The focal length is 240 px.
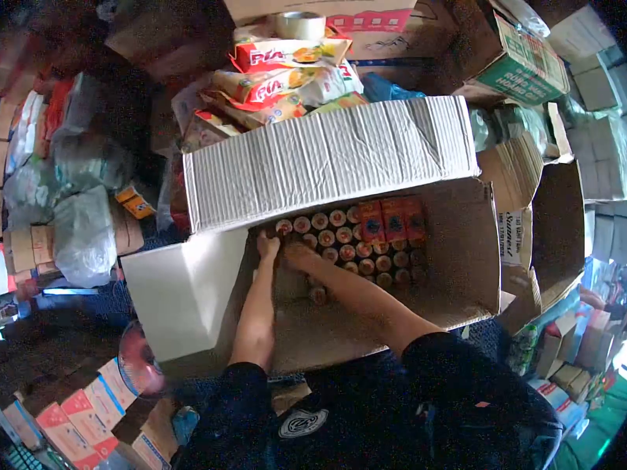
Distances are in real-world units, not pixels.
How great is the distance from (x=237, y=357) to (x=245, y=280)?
0.207 meters

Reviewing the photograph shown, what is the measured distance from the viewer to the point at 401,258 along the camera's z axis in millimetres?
676

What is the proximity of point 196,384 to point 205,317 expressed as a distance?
4.98 inches

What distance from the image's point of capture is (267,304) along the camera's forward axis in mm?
440

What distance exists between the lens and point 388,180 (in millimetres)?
325

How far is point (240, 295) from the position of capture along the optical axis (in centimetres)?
47.2

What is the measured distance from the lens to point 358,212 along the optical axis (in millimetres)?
657

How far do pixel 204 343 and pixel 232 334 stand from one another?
0.053 meters

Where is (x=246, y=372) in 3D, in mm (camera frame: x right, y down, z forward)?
(-102, 214, 322)

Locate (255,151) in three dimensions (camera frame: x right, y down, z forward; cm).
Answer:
(-8.3, -12.1, 32.7)

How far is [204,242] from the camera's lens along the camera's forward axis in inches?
14.07

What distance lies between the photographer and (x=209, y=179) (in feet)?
1.100

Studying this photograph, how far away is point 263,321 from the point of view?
1.303 ft

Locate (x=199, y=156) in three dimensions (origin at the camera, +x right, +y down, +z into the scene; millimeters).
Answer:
(-177, -125, 334)

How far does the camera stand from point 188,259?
34.1cm
